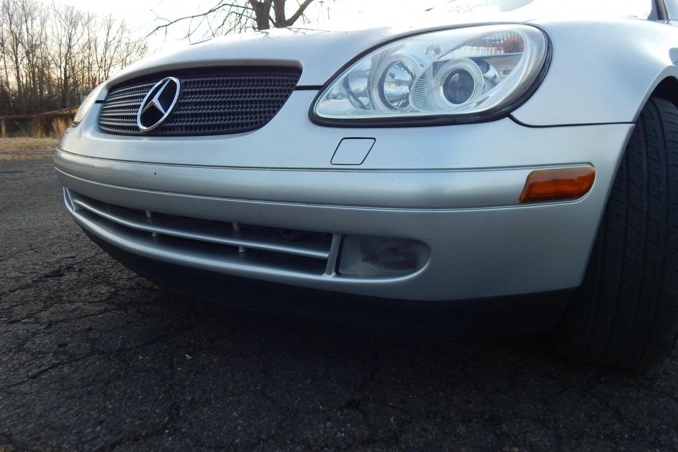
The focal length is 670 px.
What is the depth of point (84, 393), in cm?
147.1
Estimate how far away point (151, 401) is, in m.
1.437
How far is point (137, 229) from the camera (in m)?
1.632
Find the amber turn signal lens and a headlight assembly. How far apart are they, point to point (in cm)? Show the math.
Amber turn signal lens: pixel (557, 184), depth ≈ 126.2 cm
Headlight assembly: pixel (437, 78), depth ≈ 136.5 cm
Offset in the image plane ≈ 30.5 cm
Depth offset = 136.5 − 126.2 = 10.3 cm
Distance = √(offset in the image plane² + depth offset²) = √(30.5² + 10.3²) = 32.2 cm
